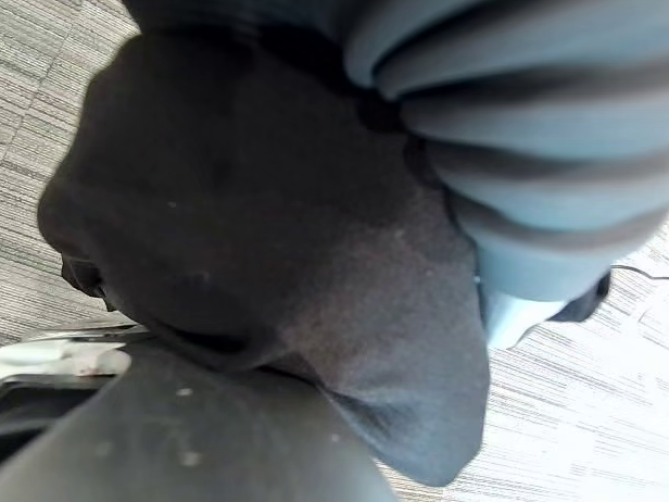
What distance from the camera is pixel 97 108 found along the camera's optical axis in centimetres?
7.7

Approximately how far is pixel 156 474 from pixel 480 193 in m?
0.088

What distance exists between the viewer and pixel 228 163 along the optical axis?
2.97 inches

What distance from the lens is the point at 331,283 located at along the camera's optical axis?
0.075 meters

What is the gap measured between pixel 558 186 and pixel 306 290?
0.180 feet

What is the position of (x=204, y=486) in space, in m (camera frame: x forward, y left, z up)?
(0.068, 0.027, -0.049)

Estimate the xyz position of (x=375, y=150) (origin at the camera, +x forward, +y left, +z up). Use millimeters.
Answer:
(71, -9, 22)

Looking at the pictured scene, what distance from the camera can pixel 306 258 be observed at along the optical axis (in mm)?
75

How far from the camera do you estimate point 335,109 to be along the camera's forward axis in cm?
7.0

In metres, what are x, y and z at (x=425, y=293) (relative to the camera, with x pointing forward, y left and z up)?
(0.078, -0.022, -0.010)

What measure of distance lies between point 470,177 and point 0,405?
126mm

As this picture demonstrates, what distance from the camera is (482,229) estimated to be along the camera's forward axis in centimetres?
7.2

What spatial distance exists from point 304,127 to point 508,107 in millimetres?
39

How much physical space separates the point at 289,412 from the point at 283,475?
0.61 inches

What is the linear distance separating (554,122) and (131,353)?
11.4 cm

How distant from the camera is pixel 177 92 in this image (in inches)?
2.86

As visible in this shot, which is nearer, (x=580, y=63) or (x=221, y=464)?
(x=580, y=63)

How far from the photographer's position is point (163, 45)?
0.230 ft

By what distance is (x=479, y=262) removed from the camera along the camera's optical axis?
0.262 feet

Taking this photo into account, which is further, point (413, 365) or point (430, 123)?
point (413, 365)
